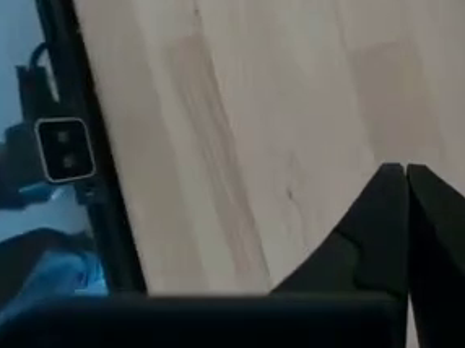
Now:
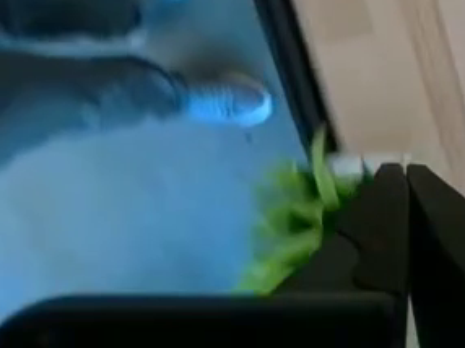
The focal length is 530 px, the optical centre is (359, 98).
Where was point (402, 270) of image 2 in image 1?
on the gripper
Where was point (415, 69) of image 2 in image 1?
hidden
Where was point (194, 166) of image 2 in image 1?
hidden
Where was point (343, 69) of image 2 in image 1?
hidden
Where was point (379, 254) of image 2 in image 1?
on the gripper
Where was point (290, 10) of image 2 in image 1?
[133, 271]
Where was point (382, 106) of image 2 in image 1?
out of view
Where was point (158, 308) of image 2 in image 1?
on the gripper
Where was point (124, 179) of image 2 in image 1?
out of view
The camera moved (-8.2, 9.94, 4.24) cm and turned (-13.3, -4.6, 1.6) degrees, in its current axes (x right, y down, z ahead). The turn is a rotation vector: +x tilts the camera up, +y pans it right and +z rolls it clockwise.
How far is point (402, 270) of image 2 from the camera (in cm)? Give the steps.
In image 1: it moves with the camera, so can't triangulate
Estimated depth ≈ 6.5 cm
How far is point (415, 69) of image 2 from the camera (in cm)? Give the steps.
In image 1: hidden, so can't triangulate
Estimated depth ≈ 35.9 cm
